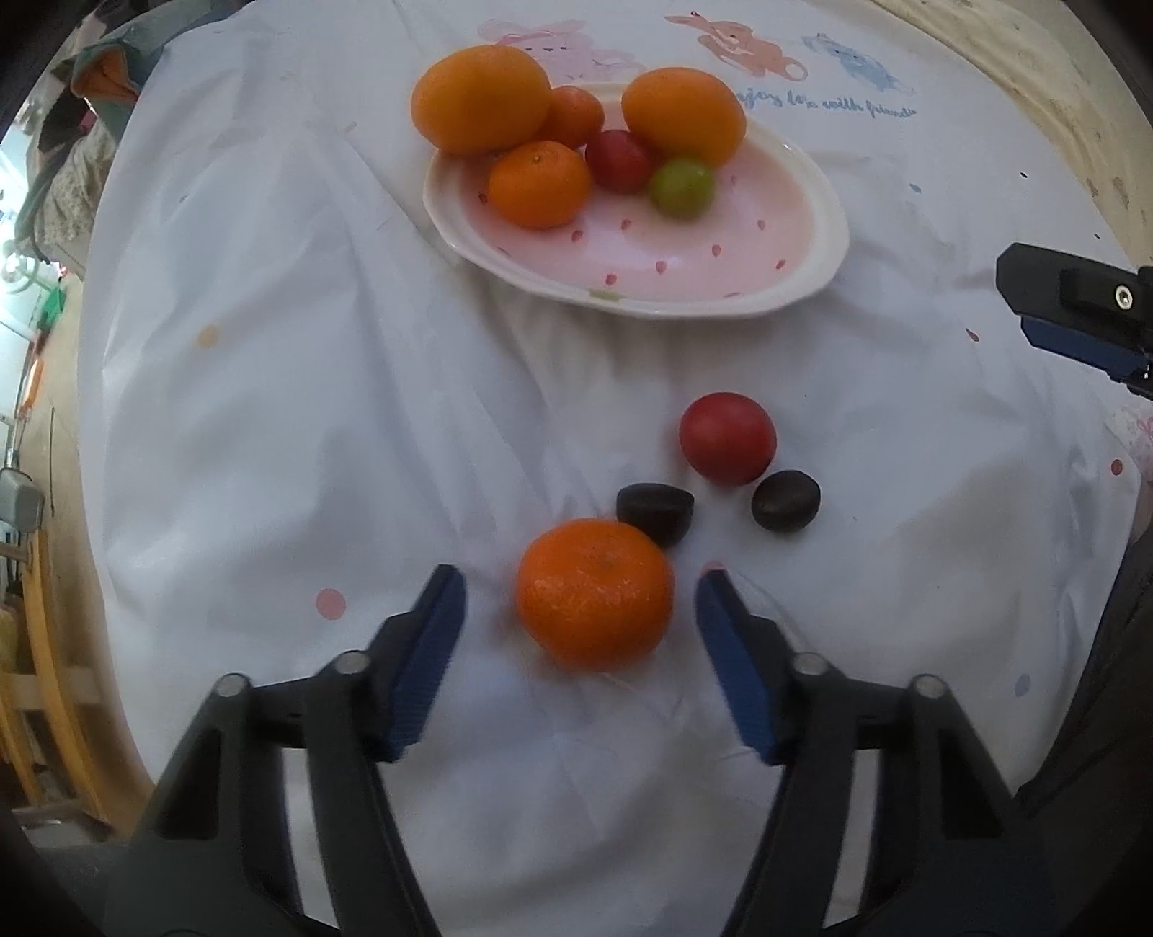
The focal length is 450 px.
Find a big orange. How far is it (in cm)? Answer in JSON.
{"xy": [594, 584], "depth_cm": 10.9}
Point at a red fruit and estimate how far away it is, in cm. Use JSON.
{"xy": [726, 431], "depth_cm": 13.4}
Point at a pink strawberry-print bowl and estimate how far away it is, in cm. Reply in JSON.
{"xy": [770, 242], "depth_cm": 18.0}
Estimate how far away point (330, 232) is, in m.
0.159
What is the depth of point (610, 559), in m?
0.113
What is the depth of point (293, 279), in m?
0.147
